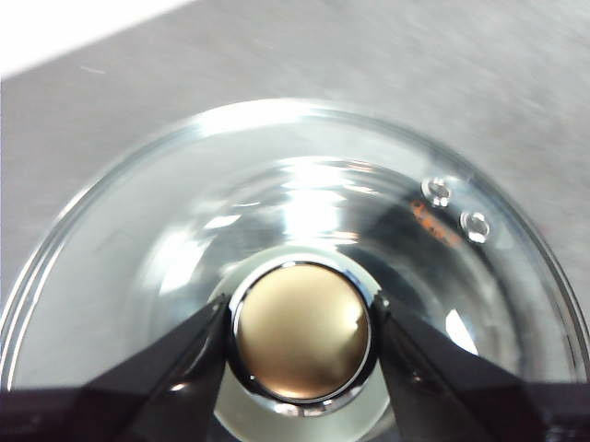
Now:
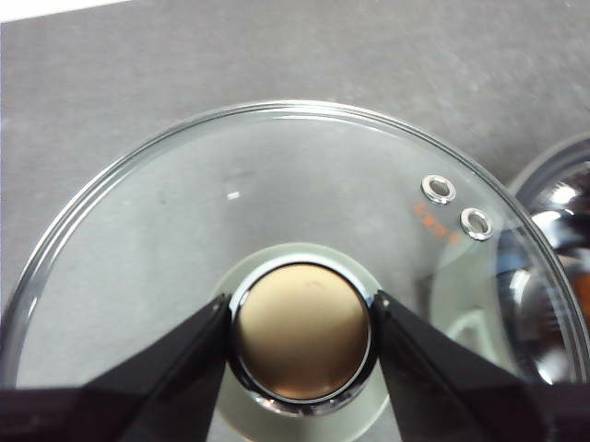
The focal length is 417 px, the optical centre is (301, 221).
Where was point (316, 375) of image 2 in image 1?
moved
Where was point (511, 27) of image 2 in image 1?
[230, 79]
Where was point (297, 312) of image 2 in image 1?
moved
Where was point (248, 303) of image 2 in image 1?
moved
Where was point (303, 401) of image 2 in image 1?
moved
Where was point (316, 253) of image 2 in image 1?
moved
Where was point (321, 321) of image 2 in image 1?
moved
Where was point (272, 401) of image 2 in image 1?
moved
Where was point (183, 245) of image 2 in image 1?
out of view
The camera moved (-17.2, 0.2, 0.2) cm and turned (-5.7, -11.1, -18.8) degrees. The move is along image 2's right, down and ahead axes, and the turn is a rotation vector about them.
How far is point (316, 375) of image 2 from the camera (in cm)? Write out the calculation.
Same point in image 1: it moved, so can't triangulate
Depth by eye ~ 10.8 cm
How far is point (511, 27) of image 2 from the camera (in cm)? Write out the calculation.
Same point in image 1: (230, 79)
Lens distortion: small
Without the rotation = (230, 79) rotated by (5.7, 11.1, 18.8) degrees = (367, 29)
Parallax in x = 367 - 511 = -144 px
Pixels from centre = 367 - 301 = 66 px
Depth = (focal length * move right - pixels from centre * move ahead) / parallax = (417 * (-17.2) - 66 * 0.2) / (-144) = (-7172.4 - 13.2) / (-144) = -7185.6 / (-144) = 49.9 cm
